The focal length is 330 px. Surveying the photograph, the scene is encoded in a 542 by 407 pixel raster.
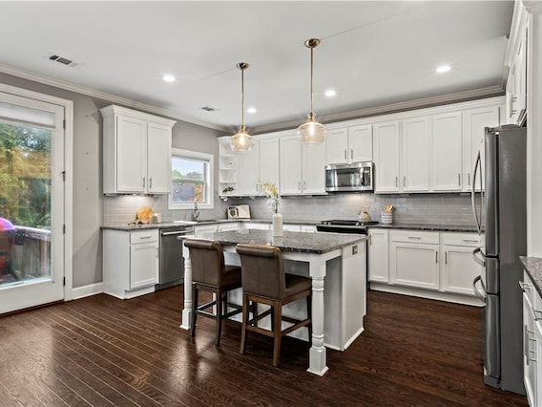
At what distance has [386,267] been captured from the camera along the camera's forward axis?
4.62 m

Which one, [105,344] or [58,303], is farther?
[58,303]

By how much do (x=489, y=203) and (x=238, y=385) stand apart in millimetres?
2159

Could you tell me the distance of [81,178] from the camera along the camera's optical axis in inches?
173

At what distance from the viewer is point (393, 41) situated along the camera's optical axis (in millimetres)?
3150

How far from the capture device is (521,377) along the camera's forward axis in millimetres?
2202

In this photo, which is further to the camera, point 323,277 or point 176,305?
point 176,305

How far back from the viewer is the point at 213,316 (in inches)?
119

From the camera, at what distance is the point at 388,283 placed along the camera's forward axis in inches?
182

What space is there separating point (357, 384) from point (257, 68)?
326 cm

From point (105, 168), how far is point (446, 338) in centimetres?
461

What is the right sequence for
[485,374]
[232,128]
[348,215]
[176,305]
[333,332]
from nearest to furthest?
[485,374] < [333,332] < [176,305] < [348,215] < [232,128]

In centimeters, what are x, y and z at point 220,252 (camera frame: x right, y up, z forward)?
(-44, -43, 288)

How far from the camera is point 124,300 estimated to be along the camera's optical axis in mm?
4281

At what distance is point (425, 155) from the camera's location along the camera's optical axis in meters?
4.65

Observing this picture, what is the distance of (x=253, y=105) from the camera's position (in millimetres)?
5190

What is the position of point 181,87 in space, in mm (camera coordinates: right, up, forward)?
(-1191, 1546, 4380)

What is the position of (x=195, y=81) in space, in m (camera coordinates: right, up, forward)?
(-0.97, 1.55, 4.18)

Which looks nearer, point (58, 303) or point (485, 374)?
point (485, 374)

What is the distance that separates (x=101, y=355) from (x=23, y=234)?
209 centimetres

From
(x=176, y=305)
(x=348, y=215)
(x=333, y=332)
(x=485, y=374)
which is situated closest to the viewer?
(x=485, y=374)

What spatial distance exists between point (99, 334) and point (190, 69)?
2.97m

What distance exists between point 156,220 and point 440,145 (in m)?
4.27
